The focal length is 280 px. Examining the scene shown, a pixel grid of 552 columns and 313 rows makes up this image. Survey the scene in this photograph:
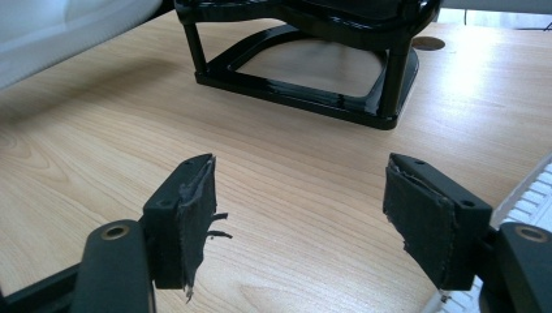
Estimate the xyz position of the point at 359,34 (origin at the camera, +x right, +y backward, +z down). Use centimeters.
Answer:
(6.9, -22.7, -9.9)

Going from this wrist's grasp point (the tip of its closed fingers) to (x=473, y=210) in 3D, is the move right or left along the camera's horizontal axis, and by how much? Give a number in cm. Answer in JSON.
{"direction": "right", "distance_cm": 3.8}

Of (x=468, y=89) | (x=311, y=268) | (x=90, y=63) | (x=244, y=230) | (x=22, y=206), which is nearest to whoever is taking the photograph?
(x=311, y=268)

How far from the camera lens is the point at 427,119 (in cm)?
29.2

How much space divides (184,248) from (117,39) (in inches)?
23.55

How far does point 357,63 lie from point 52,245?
1.276ft

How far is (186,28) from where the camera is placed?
344mm

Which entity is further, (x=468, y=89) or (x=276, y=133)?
(x=468, y=89)

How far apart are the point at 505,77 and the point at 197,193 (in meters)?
0.401

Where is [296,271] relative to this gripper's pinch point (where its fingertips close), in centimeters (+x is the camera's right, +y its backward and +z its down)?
(0.6, -8.2, 7.1)

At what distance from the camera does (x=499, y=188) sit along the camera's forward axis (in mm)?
225

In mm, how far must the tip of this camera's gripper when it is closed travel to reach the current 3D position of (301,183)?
137

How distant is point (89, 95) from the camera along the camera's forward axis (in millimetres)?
397

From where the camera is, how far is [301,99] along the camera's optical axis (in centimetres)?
31.9

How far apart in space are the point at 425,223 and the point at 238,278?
14.9 centimetres

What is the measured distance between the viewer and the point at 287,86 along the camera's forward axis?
0.341m

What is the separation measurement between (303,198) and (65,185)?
0.761ft

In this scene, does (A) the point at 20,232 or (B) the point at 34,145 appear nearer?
(A) the point at 20,232

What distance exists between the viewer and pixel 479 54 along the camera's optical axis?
37.4 centimetres

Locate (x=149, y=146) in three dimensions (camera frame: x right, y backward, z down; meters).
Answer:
(-0.135, -0.304, -0.011)

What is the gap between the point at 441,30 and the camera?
435mm

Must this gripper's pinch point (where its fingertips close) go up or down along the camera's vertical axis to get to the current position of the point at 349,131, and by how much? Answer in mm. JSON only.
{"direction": "up", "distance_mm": 35}

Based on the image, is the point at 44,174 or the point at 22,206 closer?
the point at 22,206

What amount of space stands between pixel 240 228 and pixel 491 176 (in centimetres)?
21.2

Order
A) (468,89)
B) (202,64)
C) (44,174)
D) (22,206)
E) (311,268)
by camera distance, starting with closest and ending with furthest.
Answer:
(311,268), (22,206), (44,174), (468,89), (202,64)

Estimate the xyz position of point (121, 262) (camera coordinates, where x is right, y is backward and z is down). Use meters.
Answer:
(-0.030, -0.056, 0.021)

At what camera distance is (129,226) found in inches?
2.63
